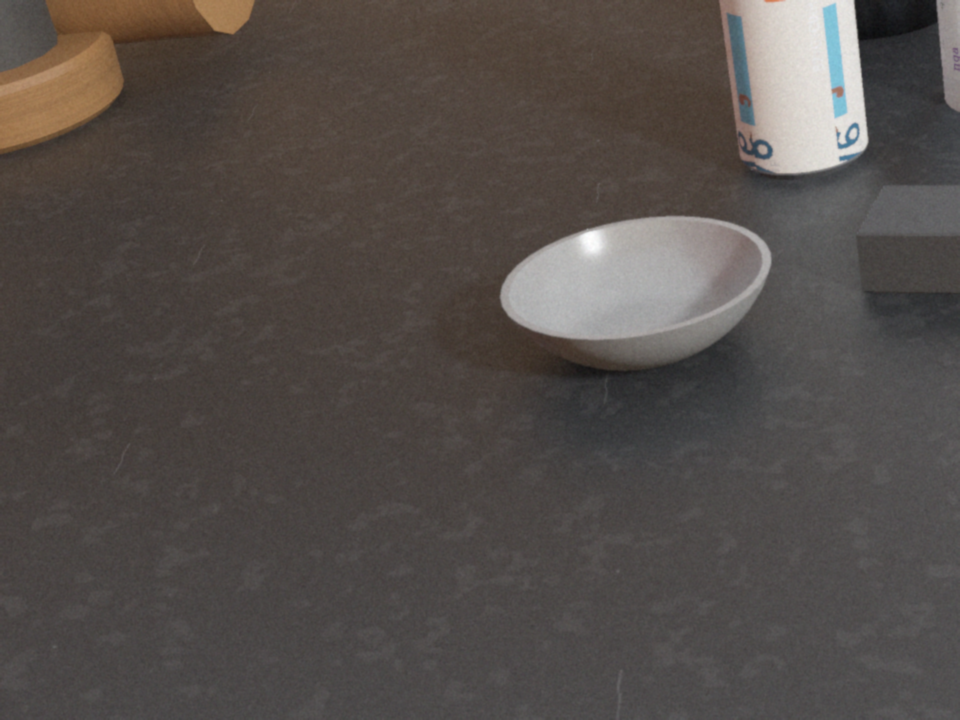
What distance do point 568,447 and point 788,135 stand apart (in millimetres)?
213

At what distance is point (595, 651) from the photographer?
0.57 meters

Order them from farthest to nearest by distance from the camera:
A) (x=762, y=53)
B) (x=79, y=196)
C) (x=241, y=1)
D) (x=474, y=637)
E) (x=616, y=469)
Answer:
(x=241, y=1)
(x=79, y=196)
(x=762, y=53)
(x=616, y=469)
(x=474, y=637)

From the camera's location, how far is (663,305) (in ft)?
2.46

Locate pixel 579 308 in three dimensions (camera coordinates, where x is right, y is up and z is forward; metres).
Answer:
(0.037, 0.019, 0.753)

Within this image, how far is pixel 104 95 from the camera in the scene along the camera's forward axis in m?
1.08

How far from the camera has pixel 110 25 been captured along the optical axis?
1088mm

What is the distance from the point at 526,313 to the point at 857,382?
0.407ft

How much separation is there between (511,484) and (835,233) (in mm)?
198

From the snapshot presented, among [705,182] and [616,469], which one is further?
[705,182]

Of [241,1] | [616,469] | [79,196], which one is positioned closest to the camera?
[616,469]

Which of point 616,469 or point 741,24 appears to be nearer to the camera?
point 616,469

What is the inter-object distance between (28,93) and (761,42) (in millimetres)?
415

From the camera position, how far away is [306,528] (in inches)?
26.03

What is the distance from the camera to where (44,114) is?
104.9 cm

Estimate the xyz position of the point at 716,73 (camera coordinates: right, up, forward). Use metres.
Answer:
(0.112, 0.136, 0.965)

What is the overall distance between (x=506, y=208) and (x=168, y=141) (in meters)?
0.23

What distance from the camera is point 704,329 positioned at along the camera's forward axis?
27.07 inches

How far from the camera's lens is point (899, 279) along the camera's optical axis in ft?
2.39

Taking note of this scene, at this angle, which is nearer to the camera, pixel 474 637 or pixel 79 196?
pixel 474 637

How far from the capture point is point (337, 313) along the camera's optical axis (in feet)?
2.64

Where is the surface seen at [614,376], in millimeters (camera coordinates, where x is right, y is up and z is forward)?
(47, -6, 715)

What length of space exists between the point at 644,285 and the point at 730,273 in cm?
3.6
